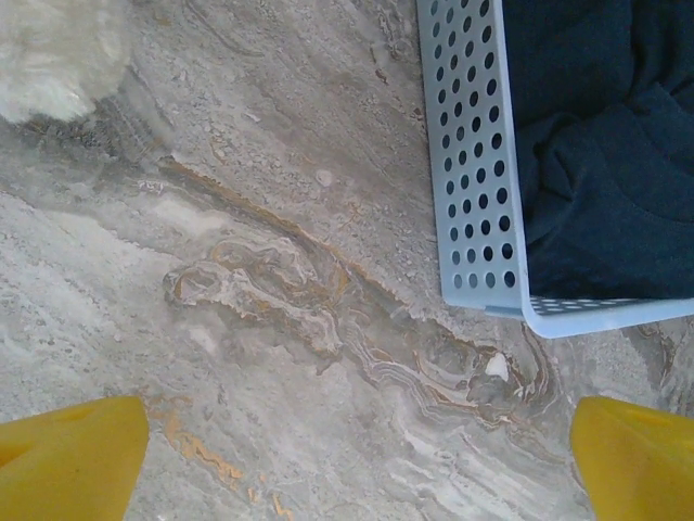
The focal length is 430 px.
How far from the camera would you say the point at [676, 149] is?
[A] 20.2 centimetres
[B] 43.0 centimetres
A
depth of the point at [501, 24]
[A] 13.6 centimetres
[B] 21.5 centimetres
B
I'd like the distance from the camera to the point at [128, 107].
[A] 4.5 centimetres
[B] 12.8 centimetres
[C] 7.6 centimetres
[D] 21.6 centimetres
D
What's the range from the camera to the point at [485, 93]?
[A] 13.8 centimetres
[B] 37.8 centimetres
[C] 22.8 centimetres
C
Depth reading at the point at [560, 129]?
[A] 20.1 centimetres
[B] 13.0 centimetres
A
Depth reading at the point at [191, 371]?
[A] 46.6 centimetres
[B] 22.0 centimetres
B
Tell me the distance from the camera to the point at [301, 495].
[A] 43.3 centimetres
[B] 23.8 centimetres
B
